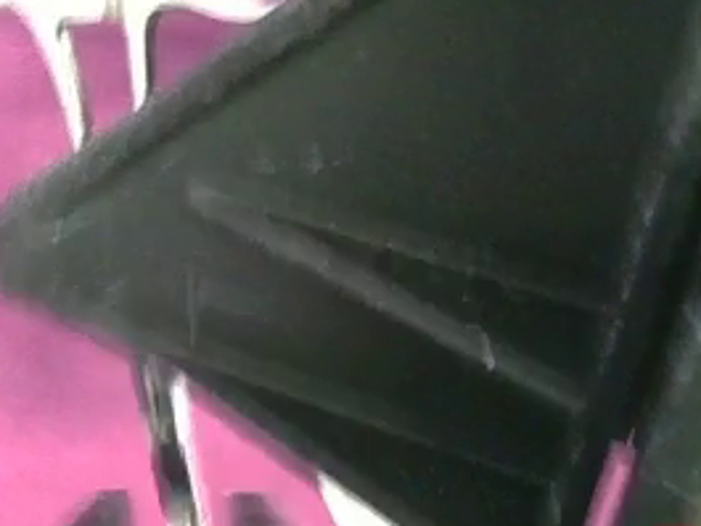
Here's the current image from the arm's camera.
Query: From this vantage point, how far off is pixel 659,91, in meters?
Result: about 0.086 meters
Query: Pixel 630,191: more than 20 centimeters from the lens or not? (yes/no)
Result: no
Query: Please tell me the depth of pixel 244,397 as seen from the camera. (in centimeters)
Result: about 11.6 centimeters
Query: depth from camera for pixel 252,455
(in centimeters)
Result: about 20.7 centimeters
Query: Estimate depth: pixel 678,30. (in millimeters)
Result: about 85 millimeters
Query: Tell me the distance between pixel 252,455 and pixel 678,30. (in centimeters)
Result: about 14.3 centimeters
